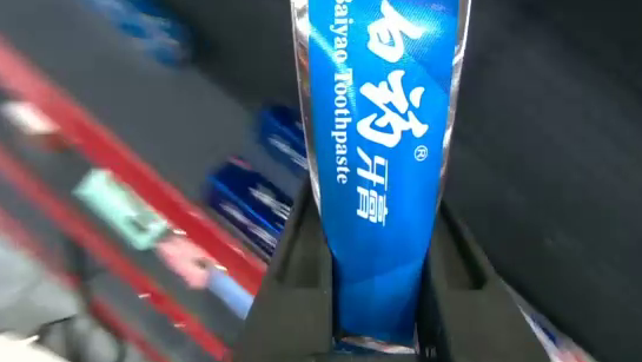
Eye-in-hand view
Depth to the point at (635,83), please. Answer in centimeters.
41.1
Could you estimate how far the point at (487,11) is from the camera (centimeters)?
45.3
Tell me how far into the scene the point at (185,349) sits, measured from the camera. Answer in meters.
1.070
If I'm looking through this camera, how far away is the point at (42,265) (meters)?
1.154
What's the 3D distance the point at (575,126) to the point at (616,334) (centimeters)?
32.1
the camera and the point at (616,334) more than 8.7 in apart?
yep
